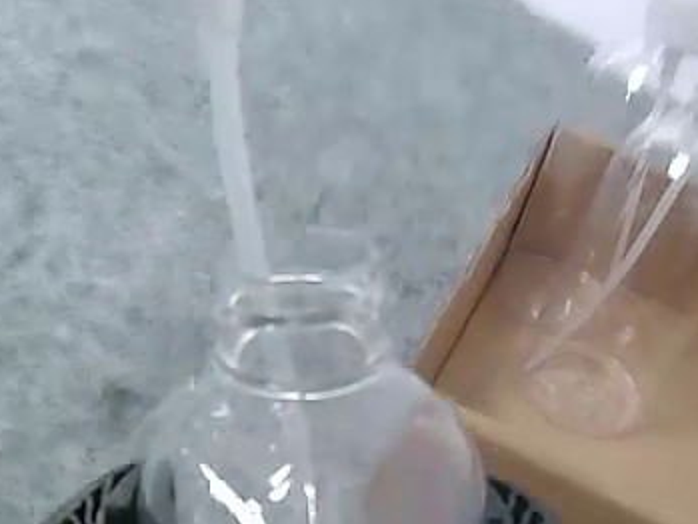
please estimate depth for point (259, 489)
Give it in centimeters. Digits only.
11.8

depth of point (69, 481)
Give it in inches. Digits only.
8.9

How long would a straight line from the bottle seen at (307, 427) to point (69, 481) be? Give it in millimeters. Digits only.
127

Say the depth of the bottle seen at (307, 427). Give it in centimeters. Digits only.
12.1

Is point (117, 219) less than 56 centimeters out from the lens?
Yep.

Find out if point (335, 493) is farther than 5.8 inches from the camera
Nope.

